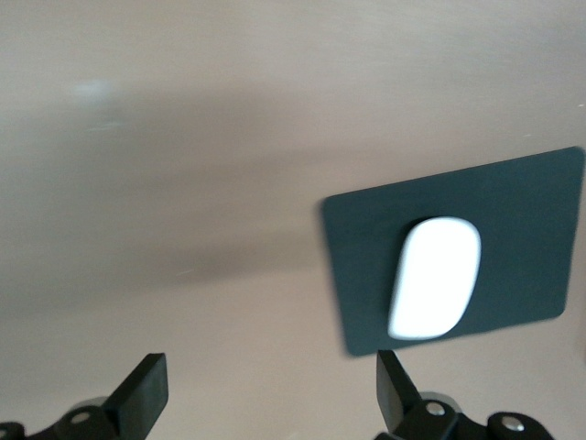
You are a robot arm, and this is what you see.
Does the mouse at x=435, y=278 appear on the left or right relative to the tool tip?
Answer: right
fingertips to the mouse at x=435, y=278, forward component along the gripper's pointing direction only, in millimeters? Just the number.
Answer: 114
